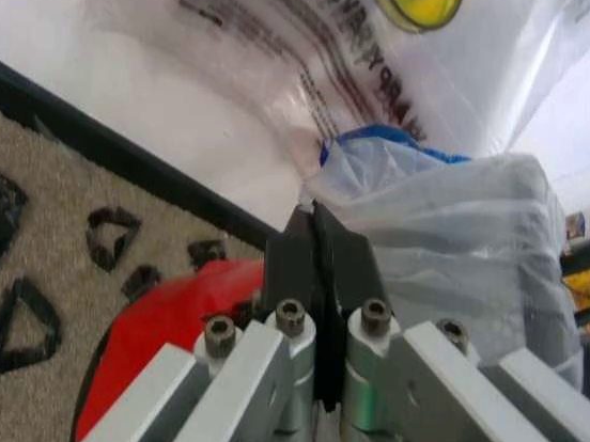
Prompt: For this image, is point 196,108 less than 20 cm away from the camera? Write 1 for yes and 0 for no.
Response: 0

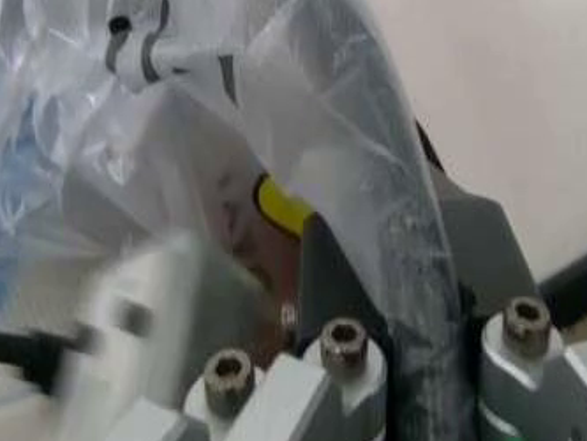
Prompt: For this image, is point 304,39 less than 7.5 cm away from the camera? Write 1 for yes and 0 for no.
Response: 0

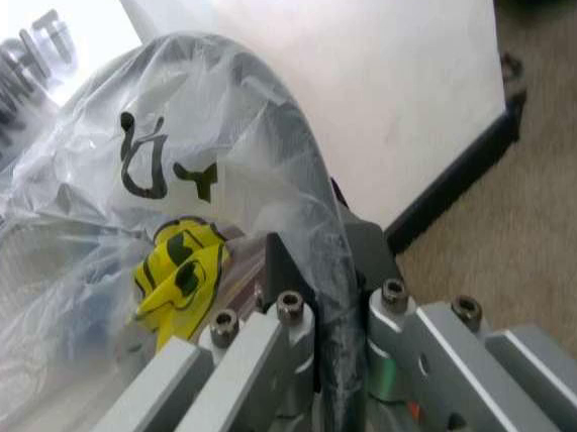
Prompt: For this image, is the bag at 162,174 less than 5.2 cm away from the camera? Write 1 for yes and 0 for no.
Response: 0

